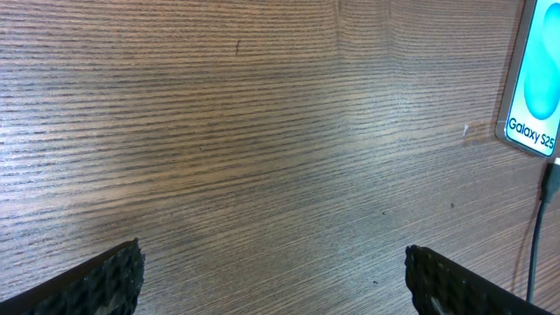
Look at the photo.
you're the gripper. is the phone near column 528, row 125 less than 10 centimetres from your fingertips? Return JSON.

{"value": false}

